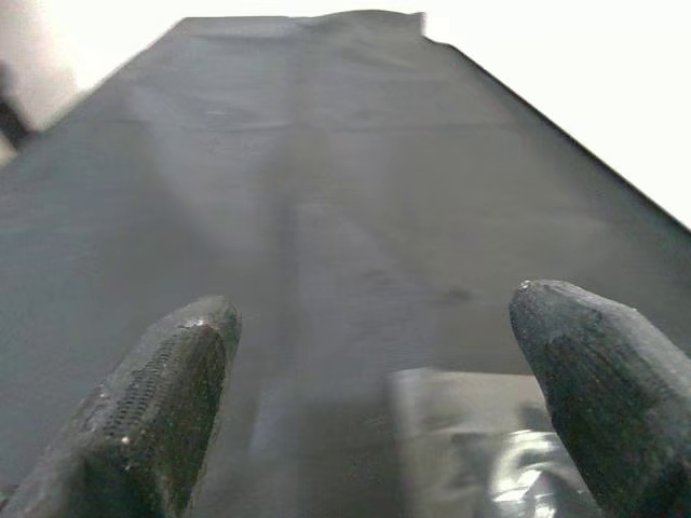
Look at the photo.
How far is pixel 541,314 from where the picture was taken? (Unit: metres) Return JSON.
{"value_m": 0.087}

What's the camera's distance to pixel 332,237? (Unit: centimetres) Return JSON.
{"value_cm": 26.4}

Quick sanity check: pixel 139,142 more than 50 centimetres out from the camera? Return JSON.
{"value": false}

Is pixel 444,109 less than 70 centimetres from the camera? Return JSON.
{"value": true}

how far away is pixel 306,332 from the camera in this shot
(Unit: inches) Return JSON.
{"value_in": 8.1}

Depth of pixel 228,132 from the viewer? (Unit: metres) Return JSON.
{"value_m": 0.380}

